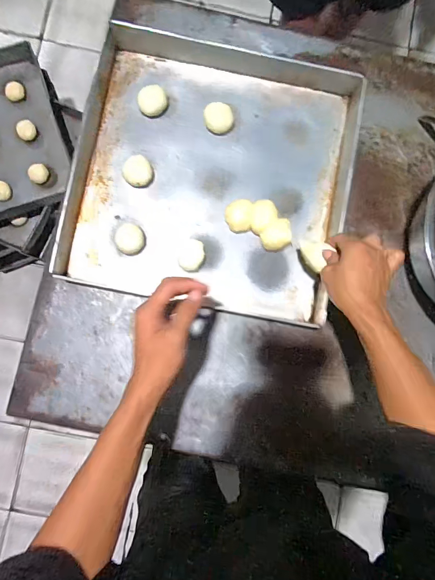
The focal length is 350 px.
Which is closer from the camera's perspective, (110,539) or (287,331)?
(110,539)

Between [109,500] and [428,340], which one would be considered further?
[428,340]

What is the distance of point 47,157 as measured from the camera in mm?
1028

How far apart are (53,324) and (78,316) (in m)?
0.046

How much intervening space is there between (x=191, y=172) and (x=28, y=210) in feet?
2.226

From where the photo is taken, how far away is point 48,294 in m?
0.612

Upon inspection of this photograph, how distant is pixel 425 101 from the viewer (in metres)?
0.673

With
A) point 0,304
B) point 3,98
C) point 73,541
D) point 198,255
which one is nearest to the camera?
point 73,541

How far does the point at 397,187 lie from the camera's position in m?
0.662

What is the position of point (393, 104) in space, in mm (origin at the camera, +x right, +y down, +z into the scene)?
(332, -350, 666)

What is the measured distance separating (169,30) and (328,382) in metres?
0.714

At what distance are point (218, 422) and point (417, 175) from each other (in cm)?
58.6

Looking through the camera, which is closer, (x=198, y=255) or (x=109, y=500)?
(x=109, y=500)

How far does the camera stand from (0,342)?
131.7cm

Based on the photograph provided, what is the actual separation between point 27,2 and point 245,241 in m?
1.725

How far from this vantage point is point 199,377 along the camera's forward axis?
0.624 m

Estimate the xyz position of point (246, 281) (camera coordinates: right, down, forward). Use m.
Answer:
(0.052, -0.015, 0.640)

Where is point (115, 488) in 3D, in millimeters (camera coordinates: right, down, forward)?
(-102, 199, 353)

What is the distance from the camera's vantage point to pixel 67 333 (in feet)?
2.033

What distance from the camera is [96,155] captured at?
0.636 m

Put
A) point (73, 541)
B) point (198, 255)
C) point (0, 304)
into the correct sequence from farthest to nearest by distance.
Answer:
1. point (0, 304)
2. point (198, 255)
3. point (73, 541)

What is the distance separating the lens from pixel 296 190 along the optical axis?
64.7 cm

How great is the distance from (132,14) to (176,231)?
41.1 cm
